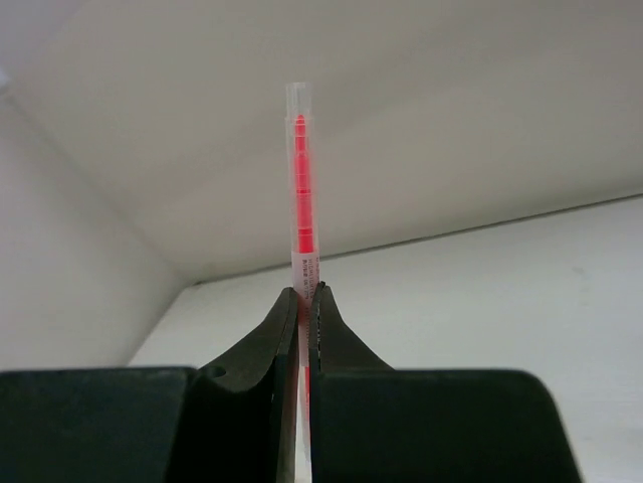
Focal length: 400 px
Camera distance of the spot at pixel 128,165? Report lengths in cm. Answer in a sentence.
The distance between the lens and the spot at pixel 128,165 is 79.1 centimeters.
Camera distance of the spot at pixel 421,328? Report lengths in cm. Answer in a sentence.
The distance between the lens and the spot at pixel 421,328 is 52.2 centimeters.
Camera distance of the spot at pixel 188,111? Report lengths in cm. Answer in a sentence.
The distance between the lens and the spot at pixel 188,111 is 65.4 centimeters.
Camera distance of the spot at pixel 413,327? Report lengths in cm. Answer in a sentence.
The distance between the lens and the spot at pixel 413,327 is 53.0 centimeters.
Camera distance of the spot at pixel 73,351? Report lengths in cm. Answer in a sentence.
The distance between the lens and the spot at pixel 73,351 is 77.3 centimeters.
Camera distance of the spot at pixel 71,362? Report lengths in cm. Answer in a sentence.
The distance between the lens and the spot at pixel 71,362 is 76.7 centimeters.
does the camera sit more than 30 centimeters from the spot at pixel 85,84
Yes or no?
Yes.
Any idea how far the spot at pixel 188,111 is from the spot at pixel 413,327? Report lengths in cm. Answer in a sentence.
The distance of the spot at pixel 188,111 from the spot at pixel 413,327 is about 49.3 centimeters.
